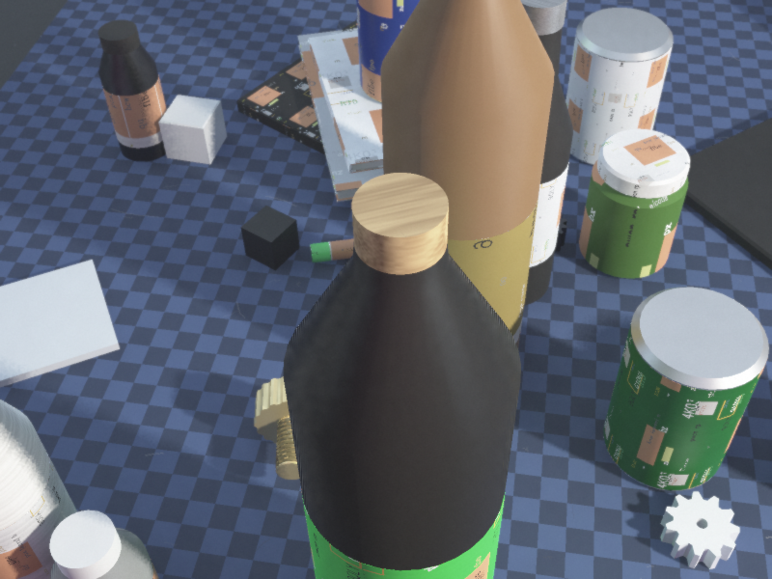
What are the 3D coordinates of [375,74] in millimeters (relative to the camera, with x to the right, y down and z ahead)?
(-8, -177, 770)

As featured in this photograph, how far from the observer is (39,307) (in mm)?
675

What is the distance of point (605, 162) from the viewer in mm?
638

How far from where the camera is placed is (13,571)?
1.503 feet

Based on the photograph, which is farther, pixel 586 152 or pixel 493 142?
pixel 586 152

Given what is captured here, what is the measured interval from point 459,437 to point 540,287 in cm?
36.8

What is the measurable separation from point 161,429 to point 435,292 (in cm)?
36.0

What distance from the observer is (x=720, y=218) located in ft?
2.358

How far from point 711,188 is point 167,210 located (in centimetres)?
43.6

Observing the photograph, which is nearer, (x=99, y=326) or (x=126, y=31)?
(x=99, y=326)

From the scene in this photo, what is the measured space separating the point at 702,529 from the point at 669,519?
1.9 cm

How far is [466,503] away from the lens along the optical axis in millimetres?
347

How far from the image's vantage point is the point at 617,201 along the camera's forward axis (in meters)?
0.639

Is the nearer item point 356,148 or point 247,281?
point 247,281

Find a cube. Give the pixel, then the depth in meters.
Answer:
(193, 129), 0.767 meters

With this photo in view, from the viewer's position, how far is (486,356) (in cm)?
32.0

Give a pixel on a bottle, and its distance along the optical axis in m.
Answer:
[402,400], 0.308 m

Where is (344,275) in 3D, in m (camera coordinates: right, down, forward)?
(-0.014, -0.005, 0.311)

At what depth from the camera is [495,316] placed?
33.9 centimetres
